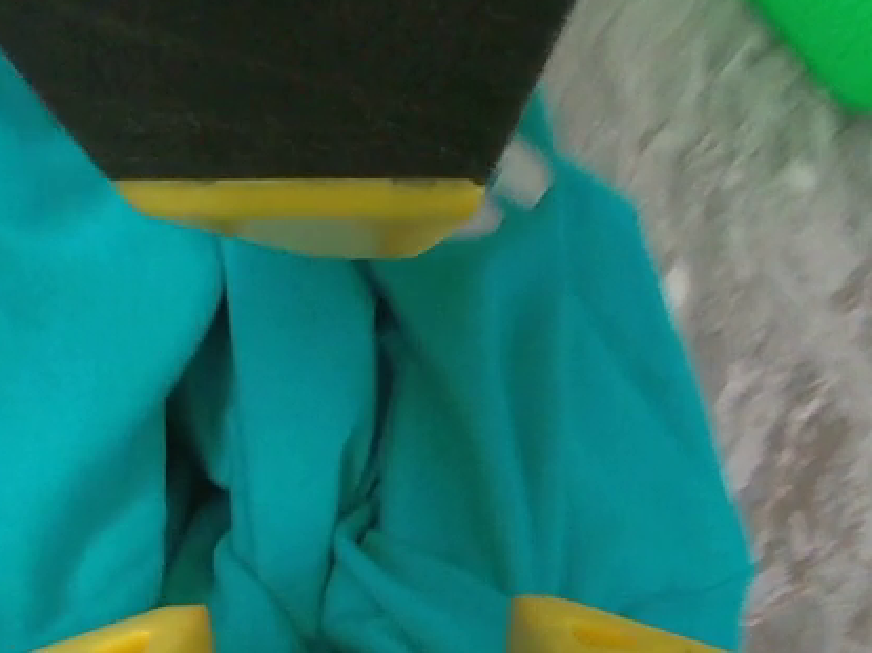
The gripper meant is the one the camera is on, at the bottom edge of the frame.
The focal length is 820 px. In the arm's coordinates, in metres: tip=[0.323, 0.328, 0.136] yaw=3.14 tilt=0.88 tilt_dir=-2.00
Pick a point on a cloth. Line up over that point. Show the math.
Cloth: at (72, 414)
Spot straight below the gripper: (139, 631)
Gap right in the picture ~ -0.026 m
Gap up in the picture ~ 0.039 m
Picture right, in the arm's axes = (cos(yaw), sin(yaw)) = (cos(3.14), sin(3.14)) = (-1.000, 0.002)
Picture up, in the arm's axes = (-sin(yaw), cos(yaw)) = (-0.002, -1.000)
Move = gap right * picture right + gap up * picture up = -0.026 * (-1.000, 0.002) + 0.039 * (-0.002, -1.000) = (0.026, -0.039) m
New position = tip + move = (0.323, 0.328) + (0.026, -0.039) = (0.349, 0.289) m
Distance to move = sqrt(0.026**2 + (-0.039)**2) = 0.047 m
Lined up before moving (within 0.02 m)? 0.047 >= 0.02, so no
